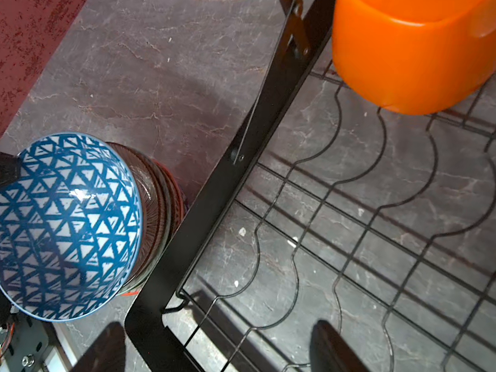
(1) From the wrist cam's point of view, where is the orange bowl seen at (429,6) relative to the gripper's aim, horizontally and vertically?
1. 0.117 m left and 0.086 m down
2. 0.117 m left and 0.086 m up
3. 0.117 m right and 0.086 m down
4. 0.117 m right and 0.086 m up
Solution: 4. 0.117 m right and 0.086 m up
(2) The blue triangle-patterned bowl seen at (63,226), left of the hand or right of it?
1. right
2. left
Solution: 2. left
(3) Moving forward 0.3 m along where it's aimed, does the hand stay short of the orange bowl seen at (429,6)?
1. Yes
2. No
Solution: 2. No
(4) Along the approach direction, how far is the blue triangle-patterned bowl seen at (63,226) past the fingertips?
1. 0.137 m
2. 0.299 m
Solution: 1. 0.137 m
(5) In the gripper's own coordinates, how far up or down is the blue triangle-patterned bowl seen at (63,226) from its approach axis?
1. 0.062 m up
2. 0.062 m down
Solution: 2. 0.062 m down
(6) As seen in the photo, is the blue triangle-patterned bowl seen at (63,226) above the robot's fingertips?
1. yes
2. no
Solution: 1. yes
